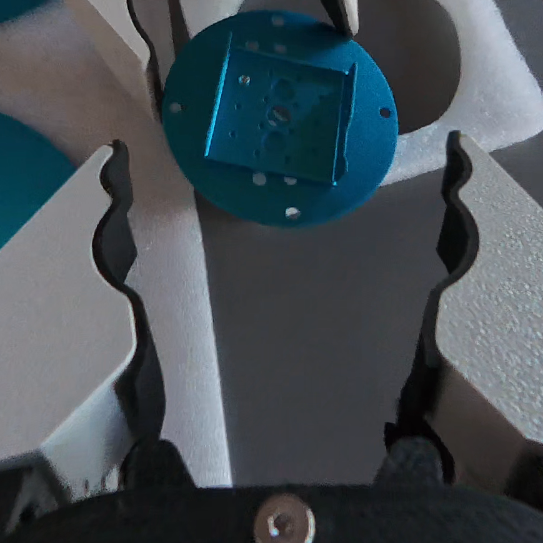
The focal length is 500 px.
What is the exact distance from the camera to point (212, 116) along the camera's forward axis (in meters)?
0.15

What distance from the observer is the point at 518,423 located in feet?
0.22

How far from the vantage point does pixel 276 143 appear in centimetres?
15.7

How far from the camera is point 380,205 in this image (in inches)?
6.98

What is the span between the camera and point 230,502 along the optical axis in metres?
0.06

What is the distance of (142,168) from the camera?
169 millimetres

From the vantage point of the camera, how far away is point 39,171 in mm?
163

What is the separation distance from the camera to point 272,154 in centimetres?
15.6
